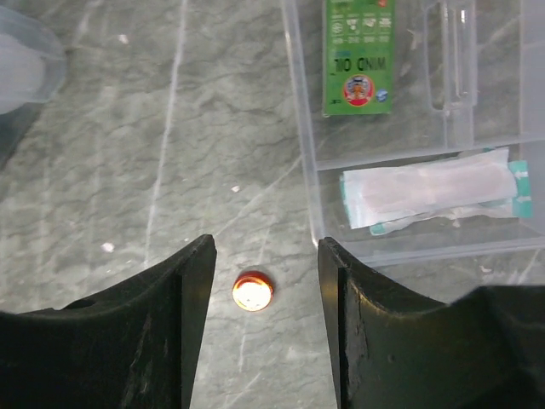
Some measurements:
Going by depth from the camera, is the spot at pixel column 527, row 211 the nearer one relative to the spot at pixel column 161, row 352? Answer yes or no.

No

What is the Euclidean distance between the spot at pixel column 527, row 211 and the spot at pixel column 146, row 361?

198 millimeters

Given the spot at pixel column 89, row 303 and the spot at pixel column 240, row 60, return the one farther from the camera.

The spot at pixel column 240, row 60

